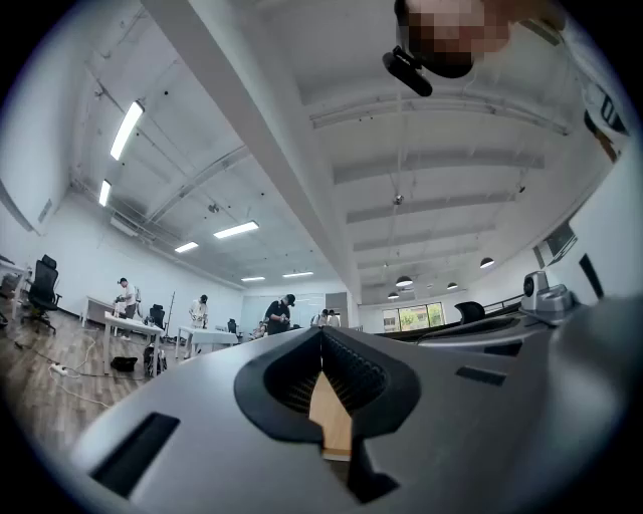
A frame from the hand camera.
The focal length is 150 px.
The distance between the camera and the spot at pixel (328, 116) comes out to 1.7 m.
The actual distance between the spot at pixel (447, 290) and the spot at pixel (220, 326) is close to 11.1 m.
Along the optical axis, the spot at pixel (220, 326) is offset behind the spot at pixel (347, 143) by 3.5 m.
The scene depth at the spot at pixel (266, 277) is 7.2 m.
